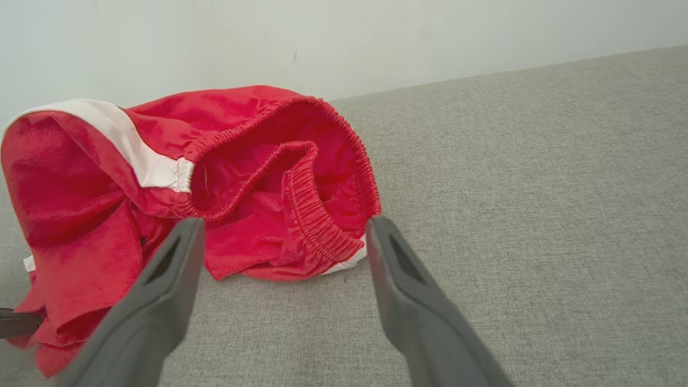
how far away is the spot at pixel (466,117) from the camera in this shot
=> 34.0 centimetres
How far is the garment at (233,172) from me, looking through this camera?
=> 23.5 centimetres
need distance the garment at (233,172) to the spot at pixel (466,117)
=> 20.1 centimetres
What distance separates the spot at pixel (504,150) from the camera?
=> 29.2 centimetres
